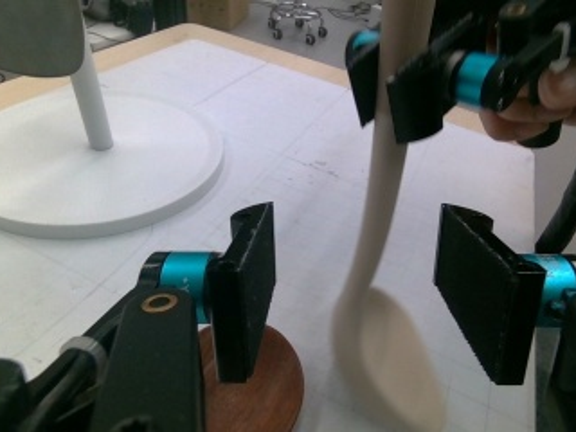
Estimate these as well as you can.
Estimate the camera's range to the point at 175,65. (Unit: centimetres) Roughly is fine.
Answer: Around 52 centimetres.
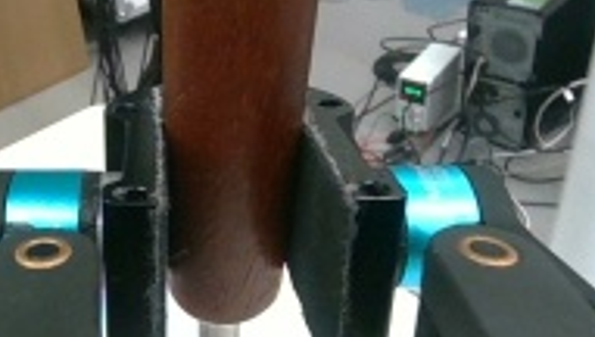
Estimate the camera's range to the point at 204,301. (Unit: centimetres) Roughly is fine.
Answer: Around 10 centimetres.
